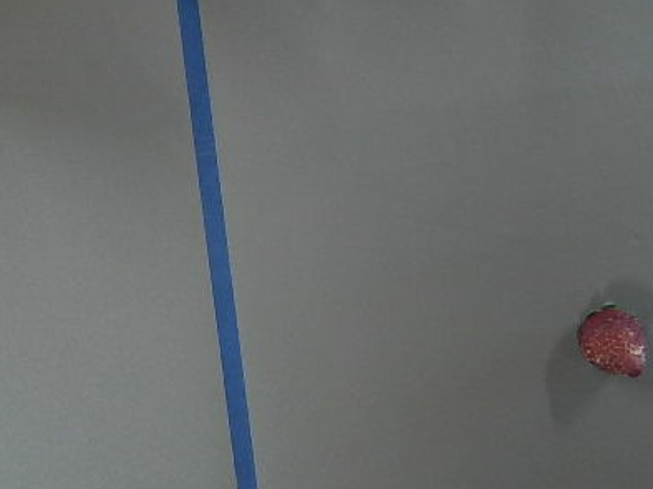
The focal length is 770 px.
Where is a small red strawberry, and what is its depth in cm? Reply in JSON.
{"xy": [612, 342], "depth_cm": 35.6}
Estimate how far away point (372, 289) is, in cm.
37.5
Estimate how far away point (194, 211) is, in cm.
36.7
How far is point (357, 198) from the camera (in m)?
0.37
